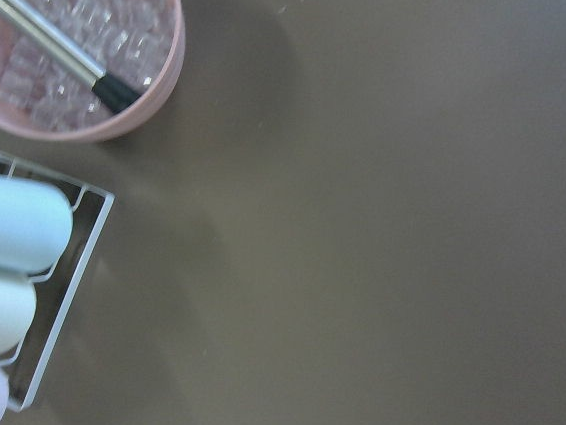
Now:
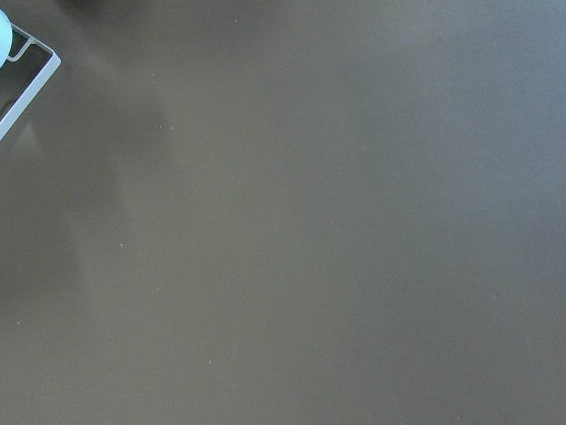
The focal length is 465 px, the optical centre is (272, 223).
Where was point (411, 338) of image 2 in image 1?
[541, 317]
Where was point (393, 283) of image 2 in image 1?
[515, 262]
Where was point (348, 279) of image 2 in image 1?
[465, 265]
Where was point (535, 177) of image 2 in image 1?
out of view
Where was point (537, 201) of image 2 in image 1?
out of view
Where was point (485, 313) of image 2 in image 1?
out of view
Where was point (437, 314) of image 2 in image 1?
out of view
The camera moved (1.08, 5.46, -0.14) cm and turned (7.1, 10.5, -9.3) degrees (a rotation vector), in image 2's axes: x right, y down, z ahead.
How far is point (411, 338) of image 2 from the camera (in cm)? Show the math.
In image 1: (541, 317)
Lens distortion: small
With the camera's turn undone = (541, 317) rotated by (-7.1, -10.5, 9.3) degrees = (423, 403)
Shift in y = 403 − 338 = 65 px
Pixels from centre = 403 − 223 = 180 px
Depth = (focal length × move down − pixels from centre × move ahead) / shift = (465 × 5.46 − 180 × (-0.14)) / 65 = (2538.9 − (-25.2)) / 65 = 2564.1 / 65 = 39.4 cm
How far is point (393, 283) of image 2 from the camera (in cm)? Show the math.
In image 1: (515, 262)
Lens distortion: small
With the camera's turn undone = (515, 262) rotated by (-7.1, -10.5, 9.3) degrees = (406, 346)
Shift in y = 346 − 283 = 63 px
Pixels from centre = 346 − 223 = 123 px
Depth = (focal length × move down − pixels from centre × move ahead) / shift = (465 × 5.46 − 123 × (-0.14)) / 63 = (2538.9 − (-17.22)) / 63 = 2556.12 / 63 = 40.6 cm
